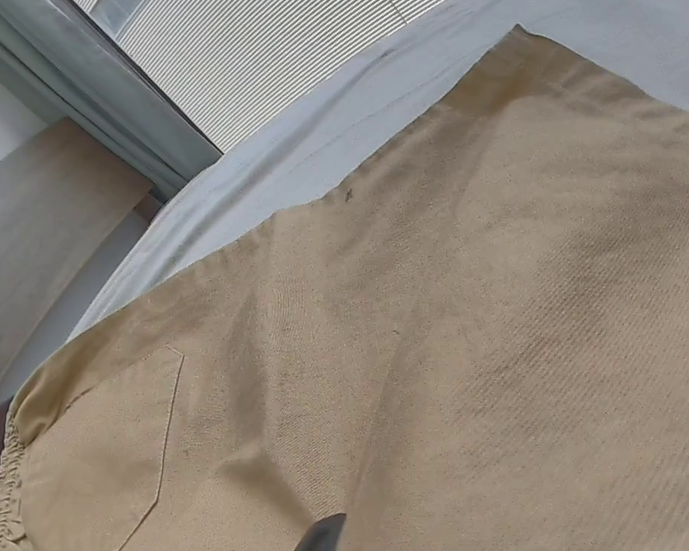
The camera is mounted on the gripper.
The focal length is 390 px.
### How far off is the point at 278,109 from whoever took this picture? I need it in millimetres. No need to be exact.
1133 millimetres

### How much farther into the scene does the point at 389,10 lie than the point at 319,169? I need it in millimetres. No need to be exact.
572 millimetres

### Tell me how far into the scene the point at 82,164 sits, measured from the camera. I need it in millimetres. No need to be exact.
1069 millimetres

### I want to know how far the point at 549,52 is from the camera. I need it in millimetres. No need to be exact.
179 millimetres

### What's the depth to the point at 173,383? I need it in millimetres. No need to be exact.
209 millimetres

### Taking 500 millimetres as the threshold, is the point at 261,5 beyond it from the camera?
yes

